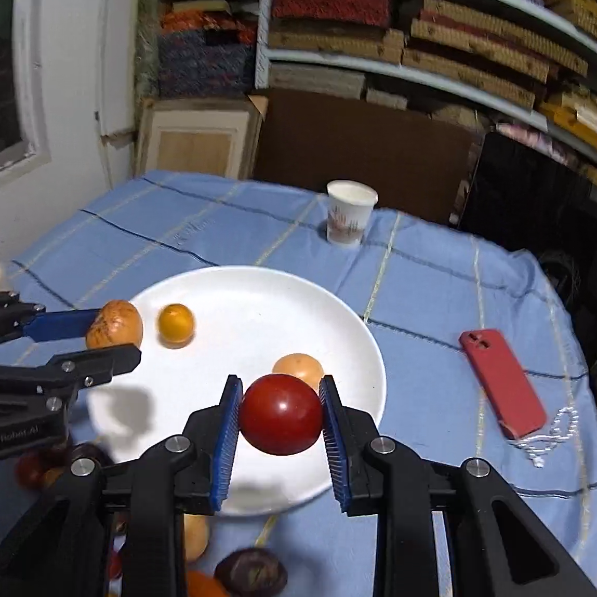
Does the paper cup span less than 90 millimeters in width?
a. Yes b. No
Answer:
a. Yes
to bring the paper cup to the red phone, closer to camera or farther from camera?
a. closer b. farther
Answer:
a. closer
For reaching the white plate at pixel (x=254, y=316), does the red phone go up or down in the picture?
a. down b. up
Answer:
b. up
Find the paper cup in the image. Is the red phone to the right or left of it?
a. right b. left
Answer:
a. right
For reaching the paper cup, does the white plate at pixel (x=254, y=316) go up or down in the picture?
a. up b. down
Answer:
a. up
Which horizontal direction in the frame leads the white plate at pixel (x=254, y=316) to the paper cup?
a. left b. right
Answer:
b. right
